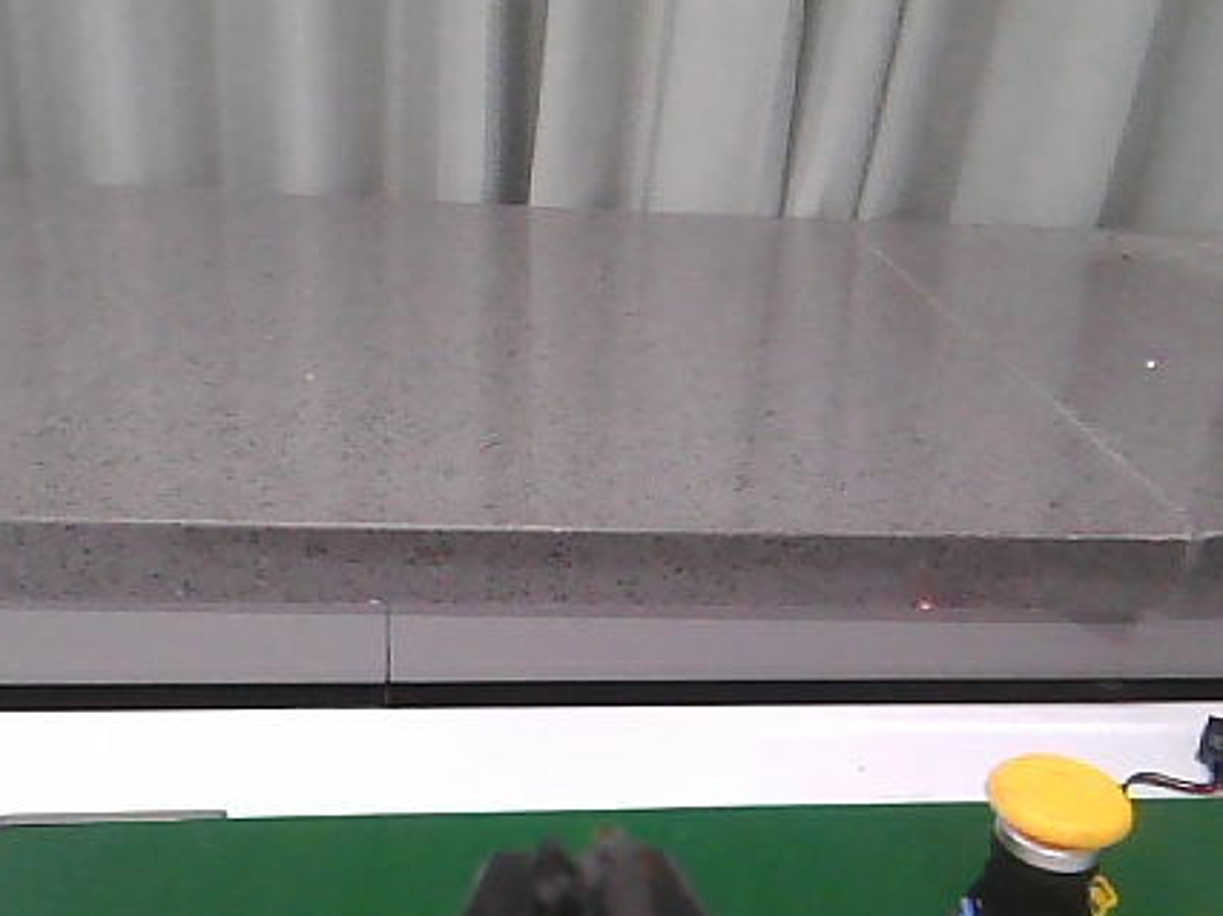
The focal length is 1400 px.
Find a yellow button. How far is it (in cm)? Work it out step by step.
Pixel: (1060, 799)
Opposite edges: (991, 802), (1129, 802)
Span in pixels = 1129 - 991 = 138 px
True span ~ 3.7 cm
Distance = focal length * true span / span in pixels = 1400 * 3.7 / 138 = 37.5 cm
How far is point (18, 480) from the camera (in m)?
0.623
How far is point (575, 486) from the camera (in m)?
0.660
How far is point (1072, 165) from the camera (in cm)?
124.0
